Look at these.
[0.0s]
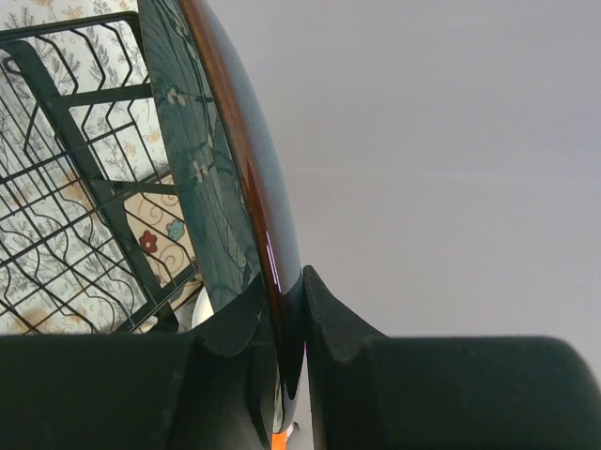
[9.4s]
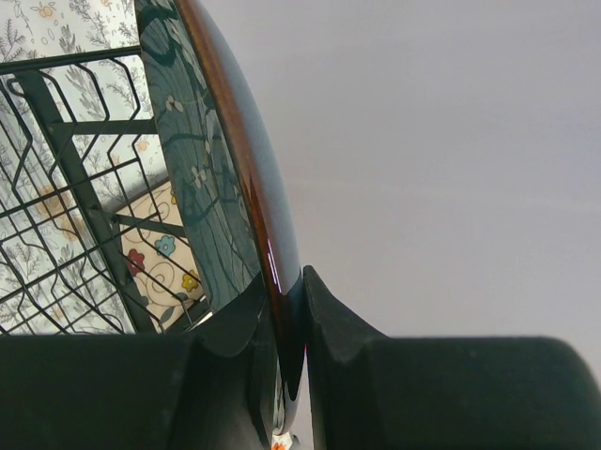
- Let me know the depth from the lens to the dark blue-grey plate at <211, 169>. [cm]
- 16.3 cm
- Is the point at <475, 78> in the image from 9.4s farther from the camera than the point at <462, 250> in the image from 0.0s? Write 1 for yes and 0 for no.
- 0
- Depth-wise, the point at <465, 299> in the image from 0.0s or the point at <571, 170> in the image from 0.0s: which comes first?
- The point at <571, 170> in the image from 0.0s
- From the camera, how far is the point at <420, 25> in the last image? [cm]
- 39.1 cm
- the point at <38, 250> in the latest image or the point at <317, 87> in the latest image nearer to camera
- The point at <38, 250> in the latest image
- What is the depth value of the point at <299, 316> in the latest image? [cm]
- 12.2 cm
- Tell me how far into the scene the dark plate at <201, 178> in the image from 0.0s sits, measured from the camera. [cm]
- 17.6 cm
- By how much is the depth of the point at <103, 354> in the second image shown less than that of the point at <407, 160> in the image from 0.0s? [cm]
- 49.5 cm
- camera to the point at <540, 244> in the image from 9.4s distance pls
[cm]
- 43.4 cm
